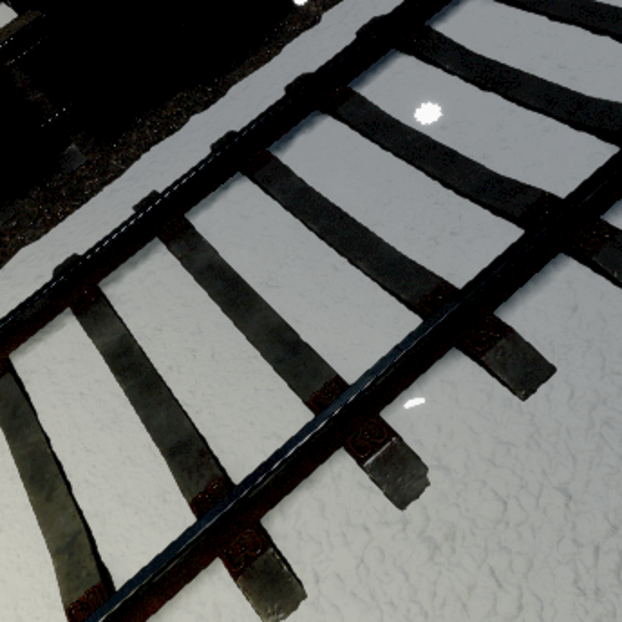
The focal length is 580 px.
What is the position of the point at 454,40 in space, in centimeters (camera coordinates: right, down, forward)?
(105, -198, 429)

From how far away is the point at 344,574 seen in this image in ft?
8.38

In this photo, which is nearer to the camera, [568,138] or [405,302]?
[405,302]

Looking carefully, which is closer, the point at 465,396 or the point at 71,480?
the point at 465,396

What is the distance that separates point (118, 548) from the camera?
2.92 metres

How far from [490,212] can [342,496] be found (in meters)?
1.81

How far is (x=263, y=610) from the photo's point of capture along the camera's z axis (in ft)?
8.30

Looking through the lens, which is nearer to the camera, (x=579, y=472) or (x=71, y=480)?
(x=579, y=472)

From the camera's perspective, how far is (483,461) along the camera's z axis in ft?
8.64

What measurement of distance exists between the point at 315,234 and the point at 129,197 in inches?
70.7

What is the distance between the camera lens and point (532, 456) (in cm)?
260

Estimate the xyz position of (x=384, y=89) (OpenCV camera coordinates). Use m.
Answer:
(0.53, -1.61, 4.24)

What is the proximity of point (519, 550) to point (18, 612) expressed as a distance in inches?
98.0

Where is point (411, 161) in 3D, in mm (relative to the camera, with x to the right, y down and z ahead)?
(638, -955, 3734)

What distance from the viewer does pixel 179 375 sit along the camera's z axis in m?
3.42

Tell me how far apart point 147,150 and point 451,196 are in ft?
9.11

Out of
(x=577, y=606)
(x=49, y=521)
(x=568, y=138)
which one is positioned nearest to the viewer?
(x=577, y=606)

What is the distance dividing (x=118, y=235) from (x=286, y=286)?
1240mm

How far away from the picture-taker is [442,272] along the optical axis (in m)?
3.25

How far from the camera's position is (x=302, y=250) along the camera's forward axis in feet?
12.0

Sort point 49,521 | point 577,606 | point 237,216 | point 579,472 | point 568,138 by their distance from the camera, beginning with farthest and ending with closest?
point 237,216
point 568,138
point 49,521
point 579,472
point 577,606

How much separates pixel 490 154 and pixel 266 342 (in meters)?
1.81

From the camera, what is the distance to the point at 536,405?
8.89 feet
